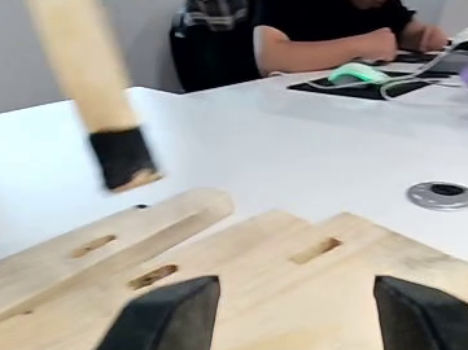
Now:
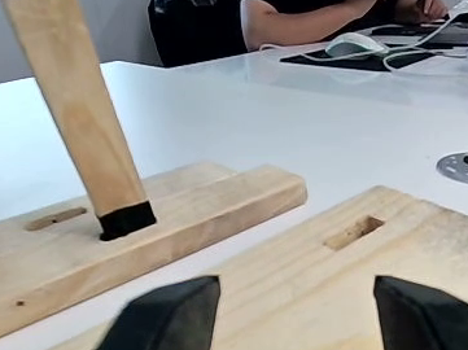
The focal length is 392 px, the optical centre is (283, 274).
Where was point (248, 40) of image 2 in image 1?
[260, 67]
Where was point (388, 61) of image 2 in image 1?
[385, 90]
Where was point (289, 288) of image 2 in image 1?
[258, 292]
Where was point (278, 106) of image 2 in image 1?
[278, 134]
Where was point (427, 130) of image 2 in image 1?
[406, 159]
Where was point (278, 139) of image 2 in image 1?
[273, 165]
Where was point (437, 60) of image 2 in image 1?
[432, 89]
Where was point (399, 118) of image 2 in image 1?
[385, 147]
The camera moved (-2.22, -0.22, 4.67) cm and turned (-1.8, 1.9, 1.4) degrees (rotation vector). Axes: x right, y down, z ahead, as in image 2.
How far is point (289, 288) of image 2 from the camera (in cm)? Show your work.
Match in image 1: (258, 292)
Lens distortion: small
Without the rotation = (258, 292) rotated by (1.8, -1.9, -1.4) degrees = (245, 280)
Disparity in x = 245 − 289 = -44 px
Pixels from centre = 245 − 283 = -38 px
Depth = (focal length × move right − pixels from centre × move ahead) / disparity = (392 × (-2.22) − (-38) × 4.67) / (-44) = (-870.24 − (-177.46)) / (-44) = -692.78 / (-44) = 15.7 cm
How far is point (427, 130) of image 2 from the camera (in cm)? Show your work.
Match in image 1: (406, 159)
Lens distortion: small
Without the rotation = (406, 159) rotated by (1.8, -1.9, -1.4) degrees = (390, 144)
Disparity in x = 390 − 427 = -37 px
Pixels from centre = 390 − 283 = 107 px
Depth = (focal length × move right − pixels from centre × move ahead) / disparity = (392 × (-2.22) − 107 × 4.67) / (-37) = (-870.24 − 499.69) / (-37) = -1369.93 / (-37) = 37.0 cm
